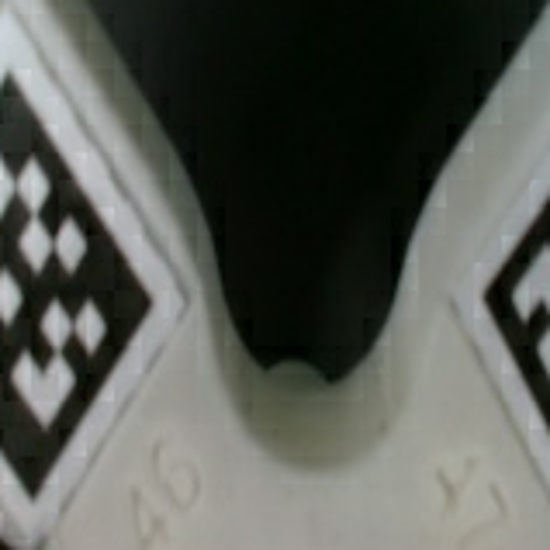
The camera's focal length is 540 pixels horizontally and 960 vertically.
How far from the camera would you say the surface at (389, 112) is?
9.6 centimetres

From this vantage point, how far off is the surface at (537, 454)?
6.1 centimetres

Estimate the distance that separates the surface at (351, 389) and the surface at (537, 454).
2.2 centimetres

Which of these is closer to the viewer: the surface at (340, 147) or the surface at (351, 389)?
the surface at (351, 389)

Calculate the distance from the surface at (402, 63) to the surface at (281, 530).
5.3 centimetres

what is distance of the surface at (281, 530) to the camera
6.5 centimetres

How far does the camera sit from the surface at (402, 63)?
9.5 centimetres

Range to the surface at (482, 74)?
9.6 centimetres

